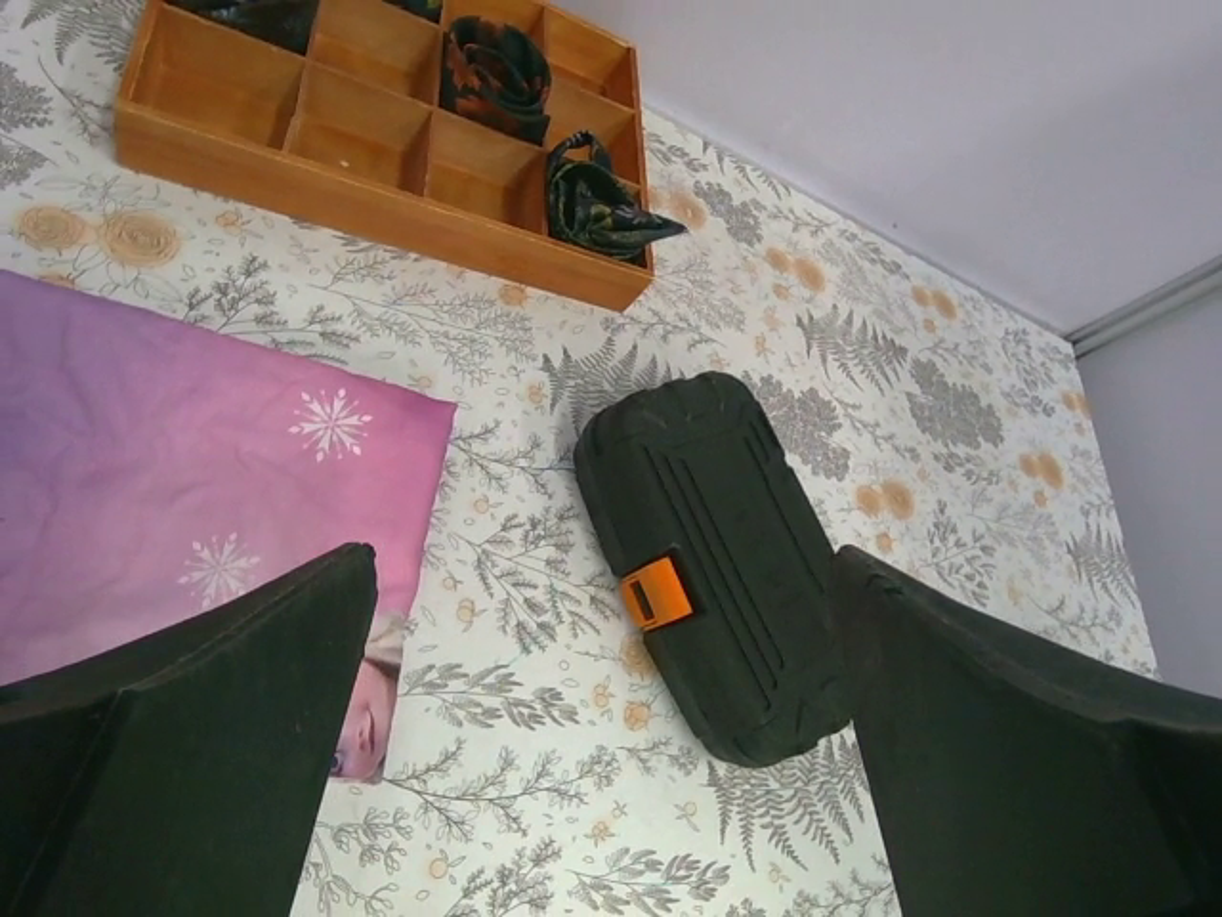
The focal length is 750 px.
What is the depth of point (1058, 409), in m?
0.894
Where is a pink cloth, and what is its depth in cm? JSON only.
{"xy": [174, 480], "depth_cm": 35.0}
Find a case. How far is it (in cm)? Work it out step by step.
Location: (736, 575)
Edges: (640, 392), (810, 747)
Span in pixels = √((810 − 640)² + (747 − 392)²) = 394 px
Real span ≈ 24.1 cm
Distance = focal length × real span ÷ span in pixels = 750 × 24.1 ÷ 394 = 45.9 cm
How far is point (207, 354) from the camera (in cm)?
37.4
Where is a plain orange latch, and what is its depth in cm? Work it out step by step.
Location: (653, 595)
Edges: (642, 567), (666, 624)
Span in pixels = √((666 − 642)² + (624 − 567)²) = 62 px
Real span ≈ 3.7 cm
Distance = focal length × real span ÷ span in pixels = 750 × 3.7 ÷ 62 = 44.8 cm
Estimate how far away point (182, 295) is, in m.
0.422
